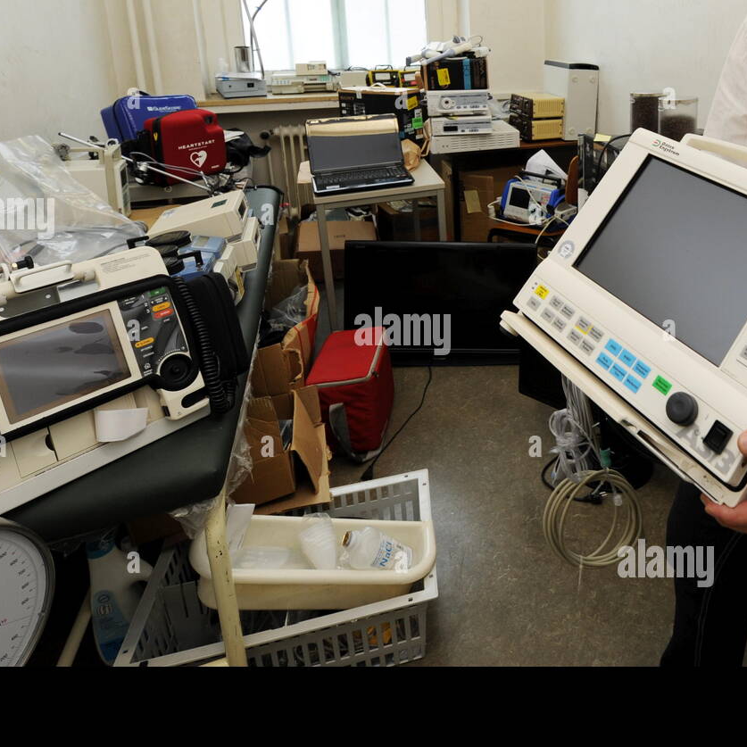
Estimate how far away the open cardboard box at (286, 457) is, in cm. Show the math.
Endpoints: (281, 394), (281, 512)
True size ≈ 30.5 cm
Size in pixels = 512 - 394 = 118 px
Focal length ≈ 650 px
Distance from the camera = focal length · true size / size in pixels = 650 · 30.5 / 118 = 168.0 cm
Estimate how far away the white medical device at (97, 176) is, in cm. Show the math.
Endpoints: (60, 132), (128, 215)
True size ≈ 32.8 cm
Size in pixels = √((128 - 60)² + (215 - 132)²) = 107 px
Distance from the camera = focal length · true size / size in pixels = 650 · 32.8 / 107 = 199.3 cm
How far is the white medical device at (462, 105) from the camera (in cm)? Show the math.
Endpoints: (426, 103), (489, 103)
True size ≈ 31.3 cm
Size in pixels = 489 - 426 = 63 px
Distance from the camera = focal length · true size / size in pixels = 650 · 31.3 / 63 = 322.9 cm
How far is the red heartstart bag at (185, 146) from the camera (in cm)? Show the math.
Endpoints: (150, 156), (224, 135)
True size ≈ 27.3 cm
Size in pixels = √((224 - 150)² + (156 - 135)²) = 77 px
Distance from the camera = focal length · true size / size in pixels = 650 · 27.3 / 77 = 230.5 cm
